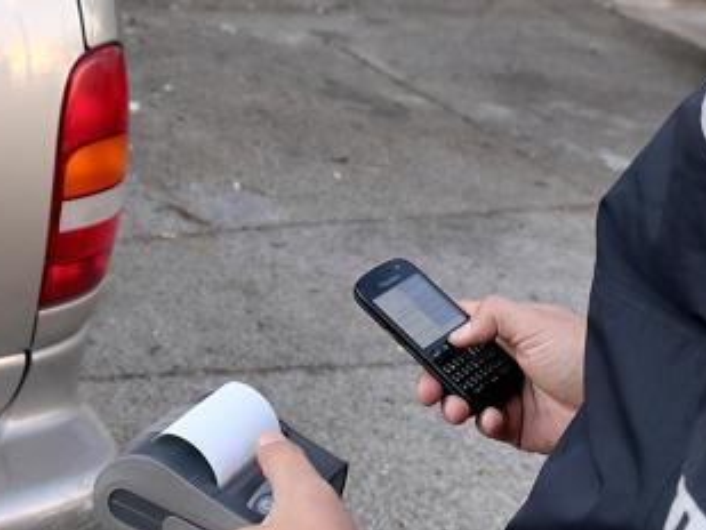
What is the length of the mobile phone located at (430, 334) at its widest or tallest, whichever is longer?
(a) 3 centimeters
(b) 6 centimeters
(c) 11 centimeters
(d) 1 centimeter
(c)
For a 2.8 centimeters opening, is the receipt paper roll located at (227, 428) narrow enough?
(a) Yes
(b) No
(b)
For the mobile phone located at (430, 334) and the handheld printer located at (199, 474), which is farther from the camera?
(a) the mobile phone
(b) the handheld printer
(a)
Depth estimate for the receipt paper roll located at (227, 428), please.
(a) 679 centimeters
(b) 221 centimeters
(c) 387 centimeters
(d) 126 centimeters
(d)
